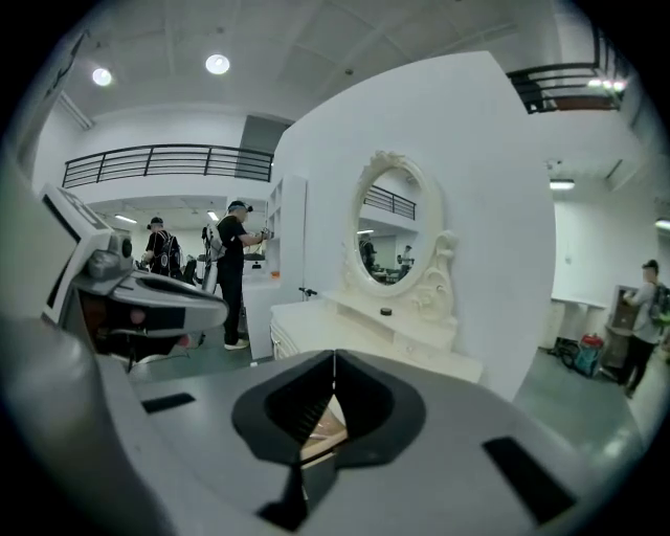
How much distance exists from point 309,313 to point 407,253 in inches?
24.78

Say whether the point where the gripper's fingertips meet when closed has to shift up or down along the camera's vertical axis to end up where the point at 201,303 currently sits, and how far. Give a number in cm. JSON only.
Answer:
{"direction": "up", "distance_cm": 2.4}

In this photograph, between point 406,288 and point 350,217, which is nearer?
point 406,288

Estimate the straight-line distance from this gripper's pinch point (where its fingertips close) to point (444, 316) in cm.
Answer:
51.0

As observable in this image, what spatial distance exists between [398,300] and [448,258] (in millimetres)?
264

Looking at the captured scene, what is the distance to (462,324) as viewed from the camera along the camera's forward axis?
0.434m

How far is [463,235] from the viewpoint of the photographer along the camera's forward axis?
434 mm

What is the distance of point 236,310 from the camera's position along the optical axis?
5.081 feet

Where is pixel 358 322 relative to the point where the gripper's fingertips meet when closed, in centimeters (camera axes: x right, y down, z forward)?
(10.9, 23.6, 67.9)

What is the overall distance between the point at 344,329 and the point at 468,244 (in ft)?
2.015

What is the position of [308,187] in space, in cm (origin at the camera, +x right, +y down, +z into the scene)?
(-29.4, -76.4, 140.8)

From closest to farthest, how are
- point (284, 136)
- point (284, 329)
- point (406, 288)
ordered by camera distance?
point (406, 288)
point (284, 329)
point (284, 136)

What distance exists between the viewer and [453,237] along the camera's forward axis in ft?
1.485

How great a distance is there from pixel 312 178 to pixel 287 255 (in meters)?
0.768

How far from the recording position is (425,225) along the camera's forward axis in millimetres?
548

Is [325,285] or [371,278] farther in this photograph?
[325,285]

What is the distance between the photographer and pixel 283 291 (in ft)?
4.980

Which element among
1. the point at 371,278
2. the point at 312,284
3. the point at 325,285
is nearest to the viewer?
the point at 371,278

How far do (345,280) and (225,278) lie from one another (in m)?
1.373

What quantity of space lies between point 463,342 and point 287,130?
134.47 inches

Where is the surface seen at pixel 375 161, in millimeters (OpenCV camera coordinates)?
(172, -499, 654)

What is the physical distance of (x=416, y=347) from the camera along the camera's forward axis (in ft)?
1.389

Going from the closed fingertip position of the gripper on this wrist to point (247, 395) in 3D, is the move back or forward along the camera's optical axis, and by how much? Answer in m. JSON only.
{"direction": "back", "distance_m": 0.057}

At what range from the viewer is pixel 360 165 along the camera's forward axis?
0.807 m

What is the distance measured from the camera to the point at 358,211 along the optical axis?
85.5 cm

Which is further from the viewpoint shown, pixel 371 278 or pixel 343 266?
pixel 343 266

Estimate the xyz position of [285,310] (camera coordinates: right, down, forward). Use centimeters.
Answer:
(-33.1, 26.8, 92.7)
